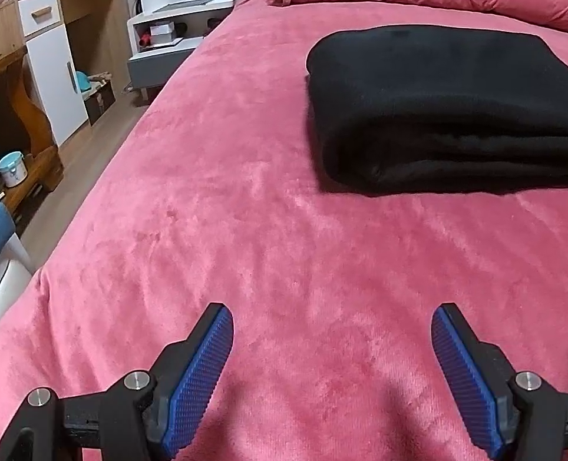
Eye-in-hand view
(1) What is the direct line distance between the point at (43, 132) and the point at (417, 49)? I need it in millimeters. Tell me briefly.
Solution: Roughly 1299 mm.
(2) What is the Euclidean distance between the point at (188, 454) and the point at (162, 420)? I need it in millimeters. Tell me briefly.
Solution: My estimate is 94 mm.
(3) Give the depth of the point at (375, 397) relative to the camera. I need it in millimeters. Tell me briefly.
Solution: 152 mm.
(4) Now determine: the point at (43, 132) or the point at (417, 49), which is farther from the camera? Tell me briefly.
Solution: That would be the point at (43, 132).
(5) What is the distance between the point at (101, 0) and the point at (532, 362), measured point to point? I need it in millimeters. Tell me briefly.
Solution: They're about 2345 mm apart.
